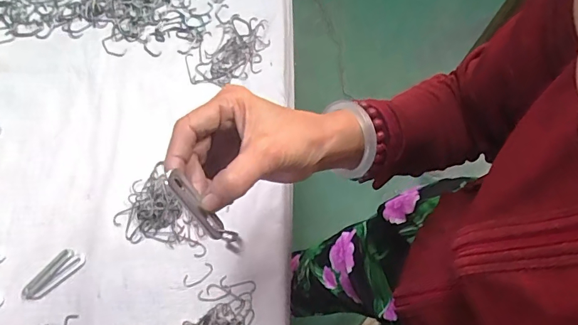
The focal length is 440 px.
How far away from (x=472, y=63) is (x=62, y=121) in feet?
1.487

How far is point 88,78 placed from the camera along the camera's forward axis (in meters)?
0.542

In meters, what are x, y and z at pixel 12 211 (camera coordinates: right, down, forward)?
(-0.300, 0.053, 0.472)

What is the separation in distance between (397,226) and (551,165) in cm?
31.2

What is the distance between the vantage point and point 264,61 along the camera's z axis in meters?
0.561

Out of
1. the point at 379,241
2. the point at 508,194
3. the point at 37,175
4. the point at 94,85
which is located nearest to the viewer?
the point at 508,194

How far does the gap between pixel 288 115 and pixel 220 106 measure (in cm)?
4.7

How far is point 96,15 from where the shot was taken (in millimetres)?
572

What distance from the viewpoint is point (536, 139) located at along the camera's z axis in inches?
10.29

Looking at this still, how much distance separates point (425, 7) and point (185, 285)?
1.751 metres

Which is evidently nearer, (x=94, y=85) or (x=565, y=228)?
(x=565, y=228)

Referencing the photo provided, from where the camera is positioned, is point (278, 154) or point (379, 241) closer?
point (278, 154)

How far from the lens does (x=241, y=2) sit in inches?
23.46

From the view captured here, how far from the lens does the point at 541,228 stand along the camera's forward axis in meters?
0.257

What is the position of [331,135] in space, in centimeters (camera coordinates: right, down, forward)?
(3.0, -1.9, 30.9)

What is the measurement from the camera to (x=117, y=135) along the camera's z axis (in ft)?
1.687

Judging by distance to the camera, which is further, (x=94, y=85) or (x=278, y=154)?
(x=94, y=85)

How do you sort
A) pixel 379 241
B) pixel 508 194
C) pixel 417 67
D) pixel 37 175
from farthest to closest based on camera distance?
pixel 417 67, pixel 379 241, pixel 37 175, pixel 508 194

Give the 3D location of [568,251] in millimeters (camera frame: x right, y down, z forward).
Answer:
(155, 50, 242)

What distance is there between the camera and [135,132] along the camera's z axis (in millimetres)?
516

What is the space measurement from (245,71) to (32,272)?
32.6cm

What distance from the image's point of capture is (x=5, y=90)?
20.46 inches

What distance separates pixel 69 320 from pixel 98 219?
10.3 centimetres
